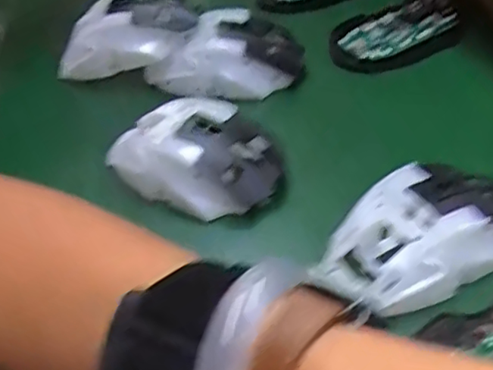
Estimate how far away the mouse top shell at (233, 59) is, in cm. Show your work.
Edges: (144, 69), (304, 69)
True size ≈ 11.2 cm
Size in the image = 304 − 144 = 160 px
Focal length ≈ 610 px
Depth = focal length × true size ÷ size in the image = 610 × 11.2 ÷ 160 = 42.7 cm
